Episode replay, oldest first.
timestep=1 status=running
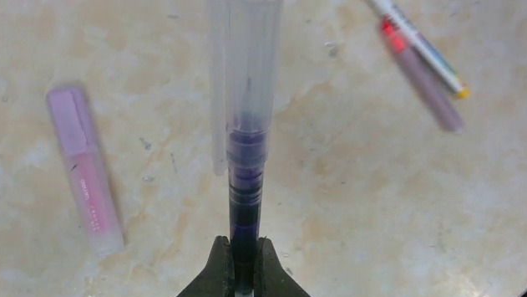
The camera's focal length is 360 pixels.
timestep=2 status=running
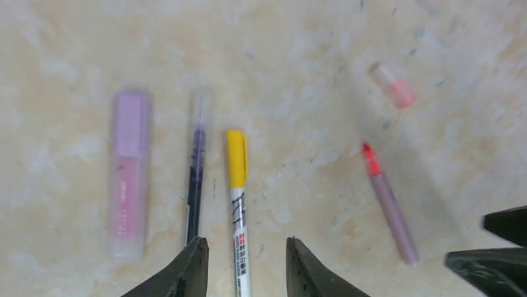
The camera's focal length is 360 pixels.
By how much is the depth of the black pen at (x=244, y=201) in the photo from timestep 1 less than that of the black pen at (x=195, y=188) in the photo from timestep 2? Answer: 15.4 cm.
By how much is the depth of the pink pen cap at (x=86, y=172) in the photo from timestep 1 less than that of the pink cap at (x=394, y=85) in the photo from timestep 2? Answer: 4.0 cm.
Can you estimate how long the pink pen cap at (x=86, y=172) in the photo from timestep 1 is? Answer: 12.0 cm.
